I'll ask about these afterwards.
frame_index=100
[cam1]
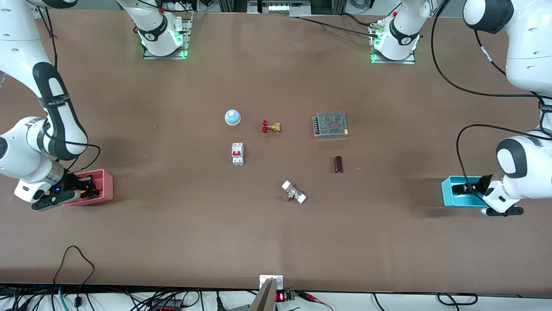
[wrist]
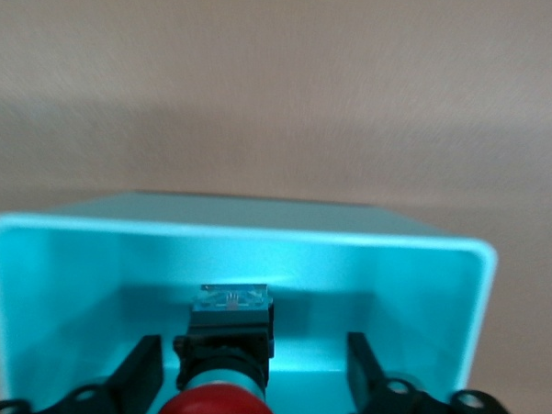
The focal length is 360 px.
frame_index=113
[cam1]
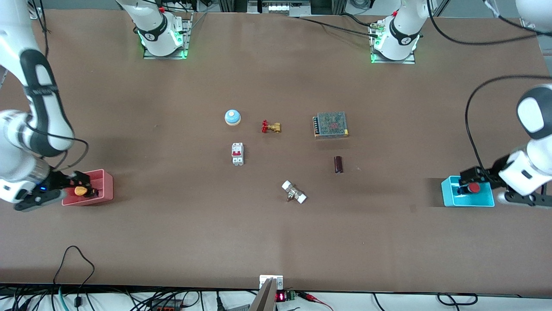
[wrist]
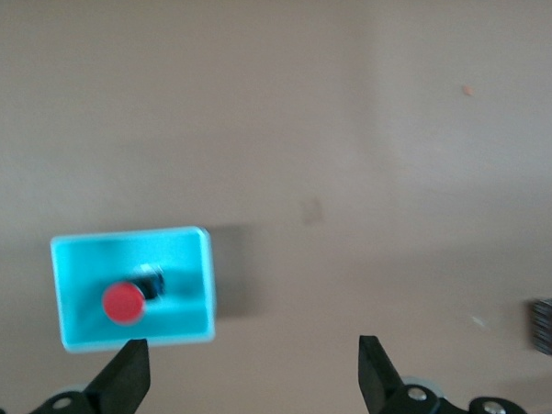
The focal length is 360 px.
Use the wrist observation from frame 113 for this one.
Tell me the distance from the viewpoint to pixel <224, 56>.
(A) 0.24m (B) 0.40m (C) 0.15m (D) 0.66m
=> (B) 0.40m
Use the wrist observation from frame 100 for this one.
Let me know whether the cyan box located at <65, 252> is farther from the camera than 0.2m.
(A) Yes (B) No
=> (B) No
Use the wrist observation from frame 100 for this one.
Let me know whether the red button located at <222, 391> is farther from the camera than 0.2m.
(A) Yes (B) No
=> (B) No
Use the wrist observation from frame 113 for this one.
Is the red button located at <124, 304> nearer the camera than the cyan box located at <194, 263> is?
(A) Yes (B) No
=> (A) Yes
